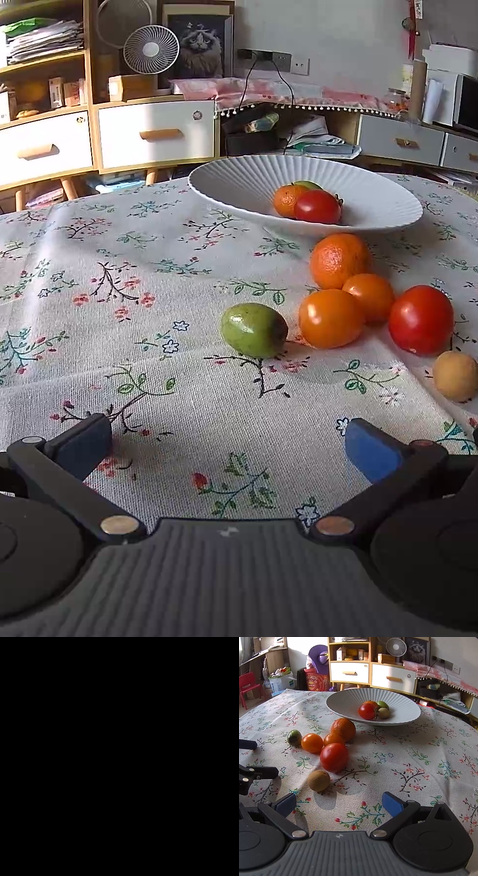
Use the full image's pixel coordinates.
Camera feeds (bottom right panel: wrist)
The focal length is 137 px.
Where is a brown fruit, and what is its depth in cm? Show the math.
Location: (319, 778)
Endpoints: (311, 788), (327, 772)
Span in the image = sqrt((327 - 311)^2 + (788 - 772)^2) = 23 px
Physical span: about 2.7 cm
Depth = focal length * physical span / span in the image = 137 * 2.7 / 23 = 16.1 cm
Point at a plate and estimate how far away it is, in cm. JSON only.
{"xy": [339, 701], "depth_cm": 30.0}
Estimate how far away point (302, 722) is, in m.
0.281
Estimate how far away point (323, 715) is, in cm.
31.1
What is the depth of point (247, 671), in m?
1.466
